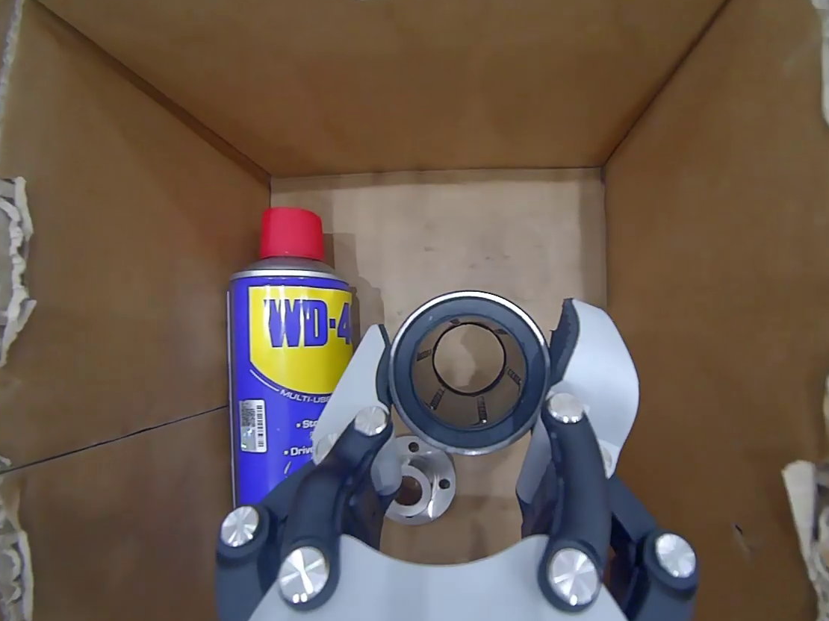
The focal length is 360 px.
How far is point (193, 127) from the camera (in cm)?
16.1
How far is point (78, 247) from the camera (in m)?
0.11
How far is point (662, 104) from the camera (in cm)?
14.6
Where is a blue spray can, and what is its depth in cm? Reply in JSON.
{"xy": [290, 309], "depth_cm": 16.6}
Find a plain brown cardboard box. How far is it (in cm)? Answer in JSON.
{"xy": [166, 84], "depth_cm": 13.4}
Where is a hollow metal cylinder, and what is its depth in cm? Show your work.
Pixel: (469, 410)
Opposite edges: (469, 291), (469, 454)
Span in pixels = 454 - 291 = 163 px
Real span ≈ 4.8 cm
Distance from the camera = focal length × real span / span in pixels = 360 × 4.8 / 163 = 10.6 cm
